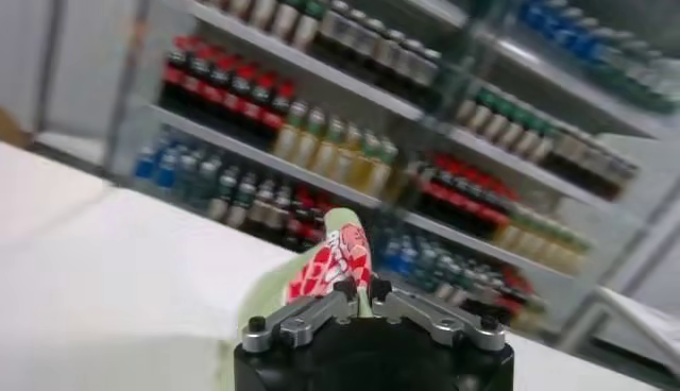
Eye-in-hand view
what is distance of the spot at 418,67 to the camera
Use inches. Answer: 48.4
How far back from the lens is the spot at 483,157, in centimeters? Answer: 161.3
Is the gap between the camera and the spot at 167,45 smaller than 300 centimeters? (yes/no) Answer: yes
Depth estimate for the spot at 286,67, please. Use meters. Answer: 1.437
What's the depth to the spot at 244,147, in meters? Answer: 1.203
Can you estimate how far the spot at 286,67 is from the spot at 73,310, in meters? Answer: 1.279
